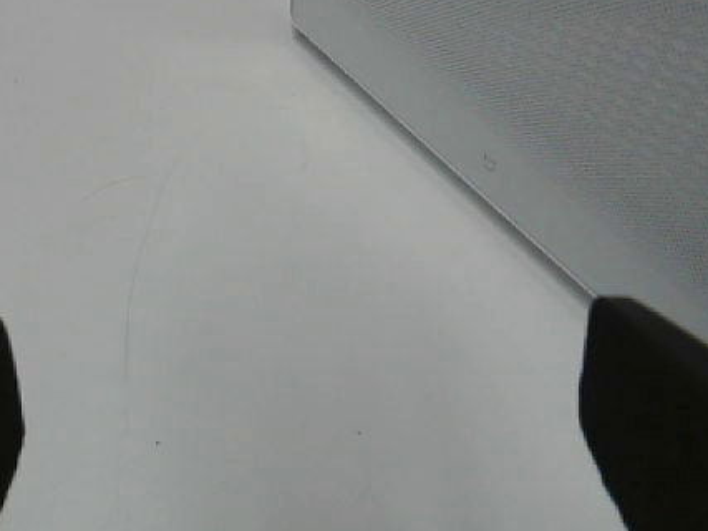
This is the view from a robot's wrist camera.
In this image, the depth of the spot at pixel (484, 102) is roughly 16.2 inches.
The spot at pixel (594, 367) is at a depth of 4.8 inches.
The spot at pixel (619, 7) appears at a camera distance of 12.7 inches.
